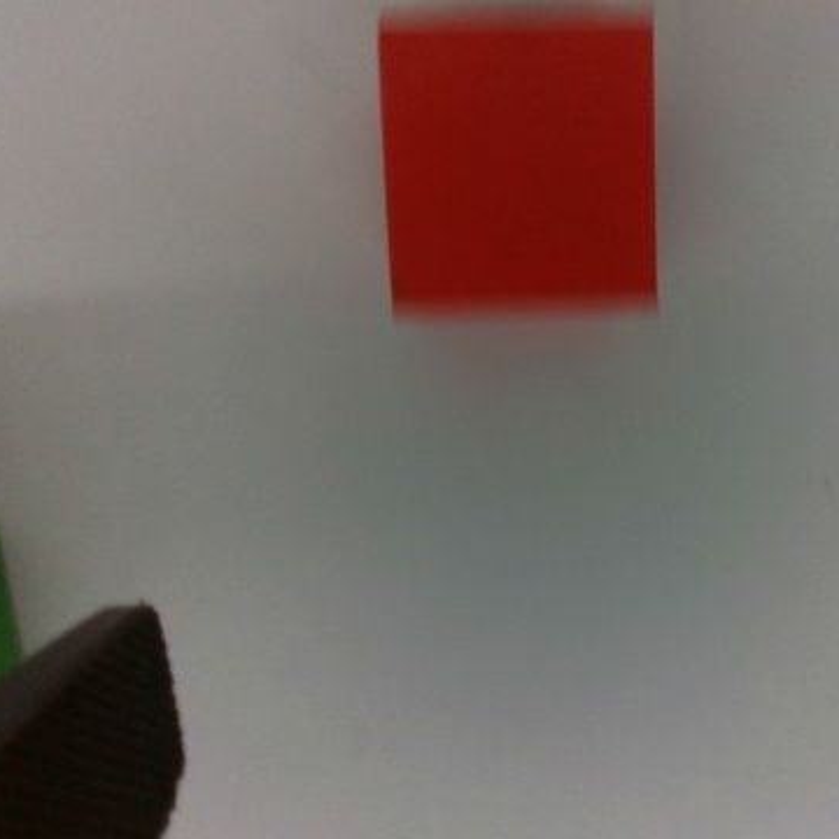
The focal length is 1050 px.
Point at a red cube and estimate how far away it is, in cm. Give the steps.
Pixel: (516, 89)
Edge pixels: (386, 162), (654, 159)
Size in pixels = √((654 - 386)² + (162 - 159)²) = 268 px
Actual size ≈ 4.7 cm
Depth = focal length · actual size / size in pixels = 1050 · 4.7 / 268 = 18.4 cm
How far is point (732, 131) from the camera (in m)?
0.240
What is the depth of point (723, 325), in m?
0.244
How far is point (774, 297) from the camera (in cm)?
24.3
